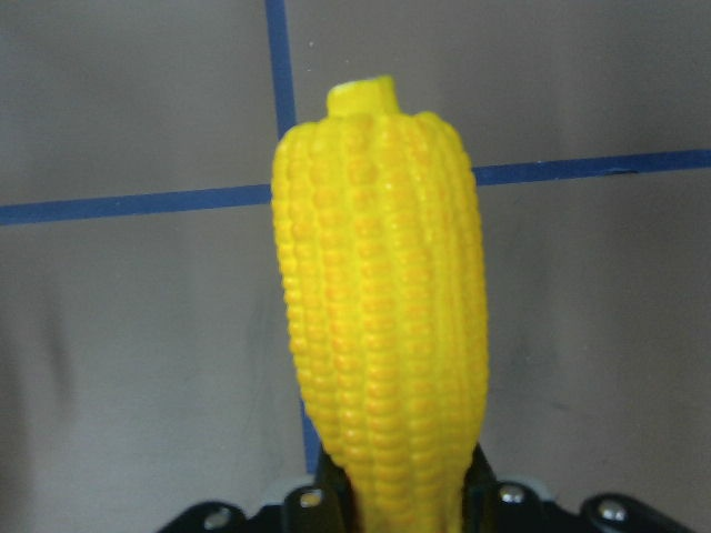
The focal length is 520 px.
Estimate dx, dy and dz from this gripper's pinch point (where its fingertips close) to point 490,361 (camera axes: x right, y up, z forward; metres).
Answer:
(0.057, 0.010, 0.106)

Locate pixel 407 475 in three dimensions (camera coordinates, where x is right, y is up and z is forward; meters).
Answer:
(0.012, -0.050, 0.123)

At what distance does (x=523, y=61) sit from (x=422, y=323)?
20.0 cm

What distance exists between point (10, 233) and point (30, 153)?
0.04 metres

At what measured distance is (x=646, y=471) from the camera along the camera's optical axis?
0.27m

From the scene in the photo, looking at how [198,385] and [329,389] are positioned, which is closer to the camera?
[329,389]

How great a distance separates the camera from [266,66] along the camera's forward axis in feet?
0.86

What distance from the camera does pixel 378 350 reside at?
0.12 meters

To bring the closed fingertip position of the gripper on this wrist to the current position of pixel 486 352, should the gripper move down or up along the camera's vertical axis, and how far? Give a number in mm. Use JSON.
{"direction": "up", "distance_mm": 36}

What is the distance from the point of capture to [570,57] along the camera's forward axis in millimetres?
265

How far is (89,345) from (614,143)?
0.29 meters

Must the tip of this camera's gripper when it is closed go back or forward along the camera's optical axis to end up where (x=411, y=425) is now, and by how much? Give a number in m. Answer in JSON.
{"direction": "back", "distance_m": 0.039}

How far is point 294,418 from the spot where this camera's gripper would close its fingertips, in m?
0.11

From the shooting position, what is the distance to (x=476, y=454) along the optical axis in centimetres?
13.5

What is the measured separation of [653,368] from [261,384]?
0.668ft

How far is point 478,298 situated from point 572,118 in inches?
7.14

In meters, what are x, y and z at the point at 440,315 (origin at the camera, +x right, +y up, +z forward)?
(0.020, -0.011, 0.121)

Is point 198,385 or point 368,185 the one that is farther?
point 198,385

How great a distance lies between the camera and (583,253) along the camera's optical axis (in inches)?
10.50

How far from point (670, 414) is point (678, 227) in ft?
0.32

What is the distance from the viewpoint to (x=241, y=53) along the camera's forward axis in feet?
0.86

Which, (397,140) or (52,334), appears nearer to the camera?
(397,140)

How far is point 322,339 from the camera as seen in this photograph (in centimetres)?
12.5

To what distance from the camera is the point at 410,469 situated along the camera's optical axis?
0.12 meters

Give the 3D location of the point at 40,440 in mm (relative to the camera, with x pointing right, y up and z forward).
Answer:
(-161, -88, 261)
